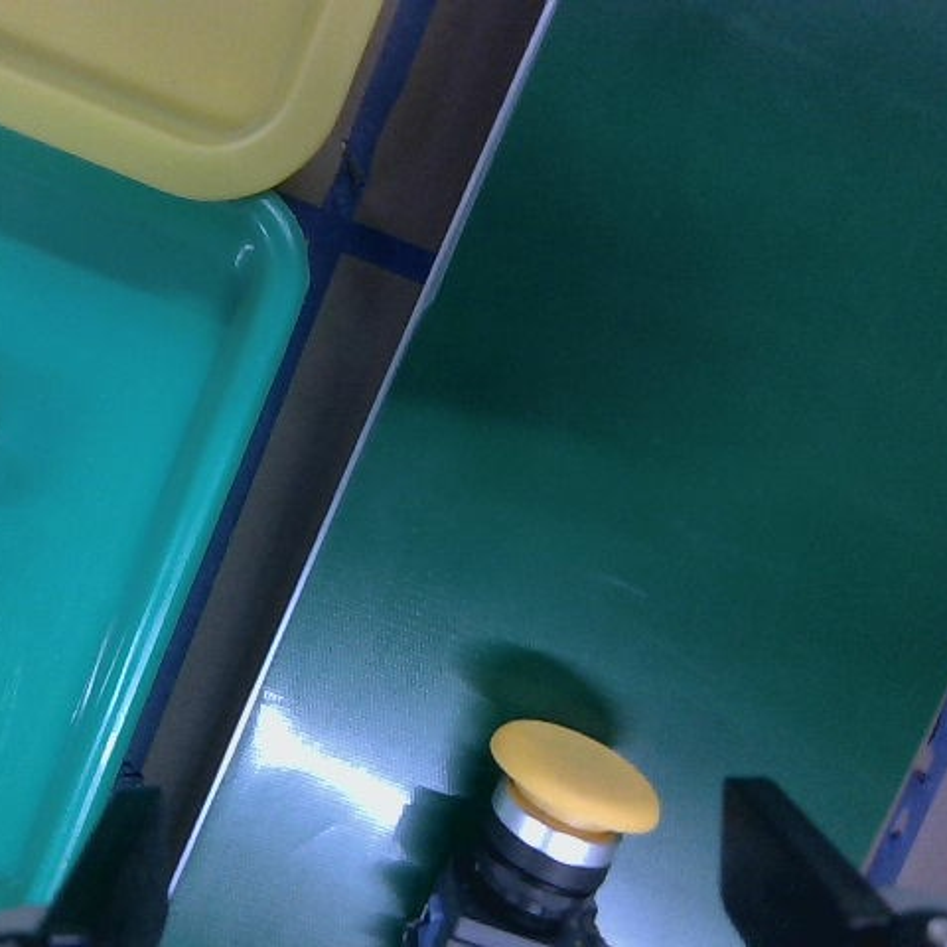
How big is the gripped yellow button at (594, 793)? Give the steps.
True size ≈ 3.9 cm
Endpoints: (492, 742), (656, 824)
Size in pixels = √((656 − 492)² + (824 − 742)²) = 183 px
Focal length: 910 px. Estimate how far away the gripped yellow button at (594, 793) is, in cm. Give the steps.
Depth = focal length × true size ÷ size in pixels = 910 × 3.9 ÷ 183 = 19.4 cm
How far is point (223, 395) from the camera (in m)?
0.25
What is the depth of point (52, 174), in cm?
26.6
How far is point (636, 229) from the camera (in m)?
0.21
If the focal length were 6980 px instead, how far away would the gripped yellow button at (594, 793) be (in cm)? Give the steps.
Depth = focal length × true size ÷ size in pixels = 6980 × 3.9 ÷ 183 = 148.8 cm
